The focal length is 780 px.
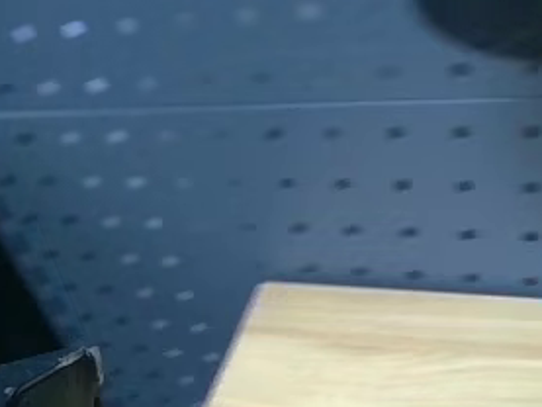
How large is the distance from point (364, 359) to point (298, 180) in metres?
0.080

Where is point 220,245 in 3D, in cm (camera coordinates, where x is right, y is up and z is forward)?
(-2.4, -2.1, 37.0)

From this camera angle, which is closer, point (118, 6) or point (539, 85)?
point (539, 85)

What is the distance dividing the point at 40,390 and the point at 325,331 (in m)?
0.264

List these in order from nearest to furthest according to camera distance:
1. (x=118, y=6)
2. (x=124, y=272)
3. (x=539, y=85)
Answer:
1. (x=539, y=85)
2. (x=118, y=6)
3. (x=124, y=272)

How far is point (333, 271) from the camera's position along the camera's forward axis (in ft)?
1.156

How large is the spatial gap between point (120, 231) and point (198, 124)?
3.52 inches

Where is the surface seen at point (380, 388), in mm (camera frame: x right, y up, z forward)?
(44, -75, 306)

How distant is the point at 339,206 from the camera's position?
32.7cm

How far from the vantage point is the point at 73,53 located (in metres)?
0.326

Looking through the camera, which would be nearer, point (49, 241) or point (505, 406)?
point (505, 406)

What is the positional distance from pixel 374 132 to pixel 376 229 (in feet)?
0.161

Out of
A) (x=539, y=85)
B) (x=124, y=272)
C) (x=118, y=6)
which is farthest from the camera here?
(x=124, y=272)

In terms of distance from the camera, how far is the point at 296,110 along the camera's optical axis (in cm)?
30.5

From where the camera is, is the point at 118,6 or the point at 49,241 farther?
the point at 49,241

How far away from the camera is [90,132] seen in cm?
35.0

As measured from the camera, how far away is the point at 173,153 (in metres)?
0.343

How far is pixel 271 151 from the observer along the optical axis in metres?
0.322

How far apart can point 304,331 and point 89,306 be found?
15.5 centimetres

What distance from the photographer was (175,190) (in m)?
0.356

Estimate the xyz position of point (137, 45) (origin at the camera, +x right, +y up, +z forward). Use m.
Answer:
(-0.051, 0.060, 0.312)

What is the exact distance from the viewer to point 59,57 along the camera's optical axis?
330 millimetres

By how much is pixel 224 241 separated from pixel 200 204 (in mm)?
23
